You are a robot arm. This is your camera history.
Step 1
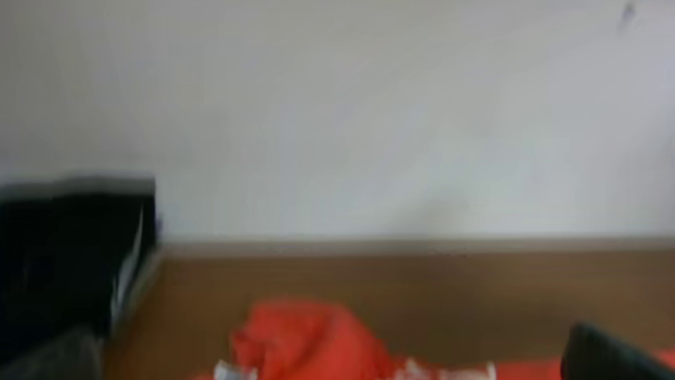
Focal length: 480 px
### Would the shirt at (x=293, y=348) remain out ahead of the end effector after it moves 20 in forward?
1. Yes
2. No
2

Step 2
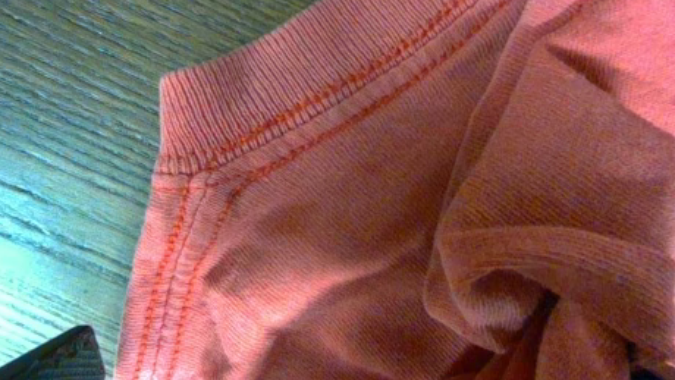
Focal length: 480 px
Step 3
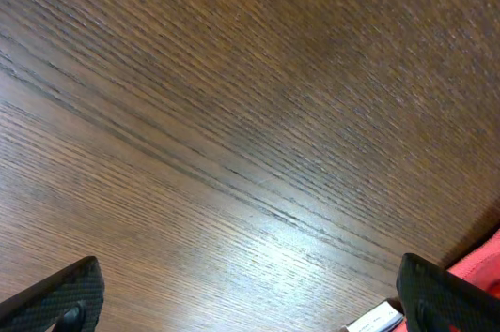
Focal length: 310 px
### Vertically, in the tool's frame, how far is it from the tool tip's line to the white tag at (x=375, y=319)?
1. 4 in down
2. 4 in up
1

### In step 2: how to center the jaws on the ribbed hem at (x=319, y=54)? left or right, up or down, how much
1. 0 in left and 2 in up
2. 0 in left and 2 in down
1

